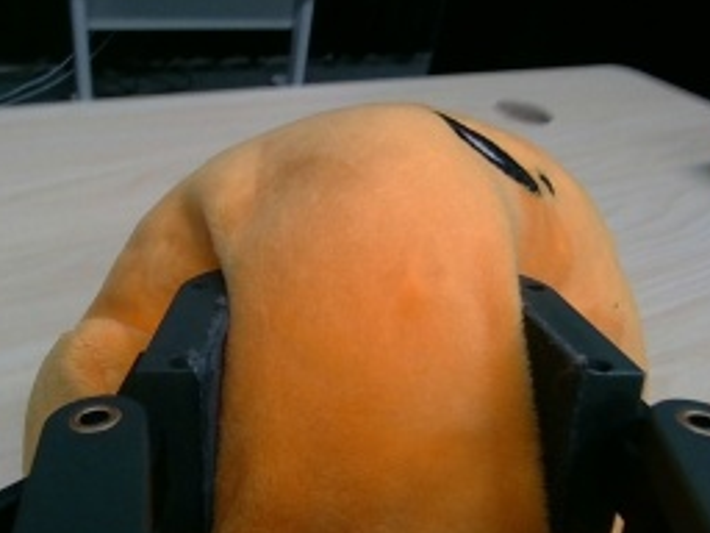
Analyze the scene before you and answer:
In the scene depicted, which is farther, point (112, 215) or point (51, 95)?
point (51, 95)

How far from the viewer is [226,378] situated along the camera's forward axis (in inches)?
3.24

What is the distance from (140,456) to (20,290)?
0.739 ft

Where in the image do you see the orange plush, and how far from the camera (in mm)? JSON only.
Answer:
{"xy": [386, 262], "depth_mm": 82}

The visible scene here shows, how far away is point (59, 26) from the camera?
200.7 centimetres

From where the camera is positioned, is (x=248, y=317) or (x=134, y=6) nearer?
(x=248, y=317)

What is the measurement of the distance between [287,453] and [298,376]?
0.01 meters

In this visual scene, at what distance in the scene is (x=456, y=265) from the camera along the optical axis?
0.08m

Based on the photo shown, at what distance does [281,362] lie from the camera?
0.264 feet

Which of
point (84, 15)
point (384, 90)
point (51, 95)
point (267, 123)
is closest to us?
point (267, 123)

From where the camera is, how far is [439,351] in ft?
0.26

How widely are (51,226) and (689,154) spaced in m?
0.49

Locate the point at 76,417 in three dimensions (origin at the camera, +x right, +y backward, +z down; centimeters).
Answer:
(-3.0, -6.3, 1.7)

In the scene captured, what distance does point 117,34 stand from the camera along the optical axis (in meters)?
2.11

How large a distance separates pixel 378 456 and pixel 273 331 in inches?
0.84

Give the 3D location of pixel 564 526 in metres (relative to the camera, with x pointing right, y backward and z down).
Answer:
(0.027, -0.079, 0.033)

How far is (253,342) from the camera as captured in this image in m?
0.08

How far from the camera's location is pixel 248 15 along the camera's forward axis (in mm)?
2001
